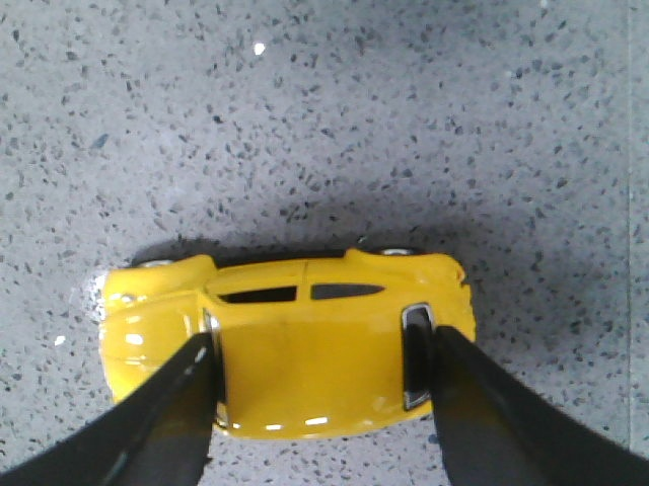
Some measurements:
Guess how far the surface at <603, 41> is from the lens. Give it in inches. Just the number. 5.7
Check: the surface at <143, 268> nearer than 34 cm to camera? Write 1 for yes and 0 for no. 1
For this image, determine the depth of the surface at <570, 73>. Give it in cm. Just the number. 14.5
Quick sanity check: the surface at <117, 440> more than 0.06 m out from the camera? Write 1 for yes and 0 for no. 1
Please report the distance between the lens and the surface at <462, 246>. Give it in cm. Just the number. 15.2
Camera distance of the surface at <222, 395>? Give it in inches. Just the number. 4.4
